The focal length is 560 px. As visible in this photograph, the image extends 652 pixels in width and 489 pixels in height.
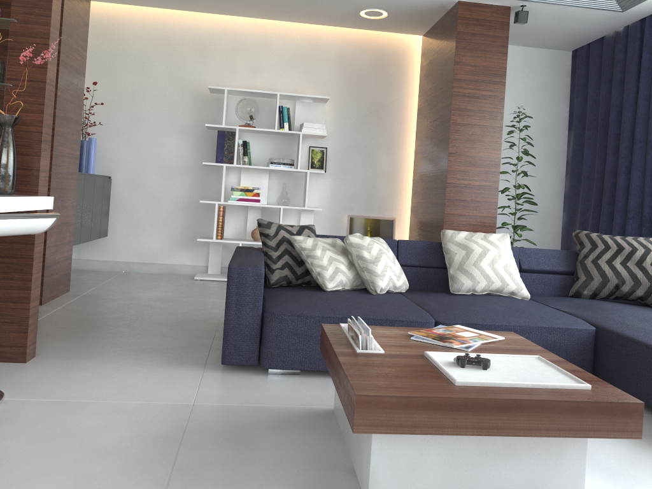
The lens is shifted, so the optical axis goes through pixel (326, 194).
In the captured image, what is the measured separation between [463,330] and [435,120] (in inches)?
122

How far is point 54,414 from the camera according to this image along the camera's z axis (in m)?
2.01

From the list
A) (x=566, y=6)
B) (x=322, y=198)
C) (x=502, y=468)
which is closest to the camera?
(x=502, y=468)

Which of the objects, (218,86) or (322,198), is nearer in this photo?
(218,86)

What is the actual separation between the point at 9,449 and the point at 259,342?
3.70ft

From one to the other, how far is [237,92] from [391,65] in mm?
1615

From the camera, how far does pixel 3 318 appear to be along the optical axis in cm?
254

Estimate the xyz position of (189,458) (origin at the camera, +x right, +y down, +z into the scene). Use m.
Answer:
(-0.42, 0.82, 1.75)

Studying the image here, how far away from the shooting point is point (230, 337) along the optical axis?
103 inches

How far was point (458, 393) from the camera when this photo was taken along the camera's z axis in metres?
1.50

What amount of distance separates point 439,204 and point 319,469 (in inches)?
130

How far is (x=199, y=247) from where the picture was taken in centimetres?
554

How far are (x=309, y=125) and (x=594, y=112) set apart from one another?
2749 mm

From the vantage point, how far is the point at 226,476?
166 centimetres

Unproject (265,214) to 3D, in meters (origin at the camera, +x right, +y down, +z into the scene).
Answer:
(-0.61, 0.21, 5.62)

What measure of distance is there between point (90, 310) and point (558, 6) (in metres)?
4.27

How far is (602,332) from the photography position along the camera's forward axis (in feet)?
9.14

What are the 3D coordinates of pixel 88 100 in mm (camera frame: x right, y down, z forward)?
(-2288, -907, 5425)

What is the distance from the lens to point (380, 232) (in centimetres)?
574

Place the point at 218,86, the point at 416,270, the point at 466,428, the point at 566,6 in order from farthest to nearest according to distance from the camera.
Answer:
the point at 218,86
the point at 566,6
the point at 416,270
the point at 466,428

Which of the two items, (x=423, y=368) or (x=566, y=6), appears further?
(x=566, y=6)

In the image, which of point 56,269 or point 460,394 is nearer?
point 460,394

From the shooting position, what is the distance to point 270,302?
2.81 m
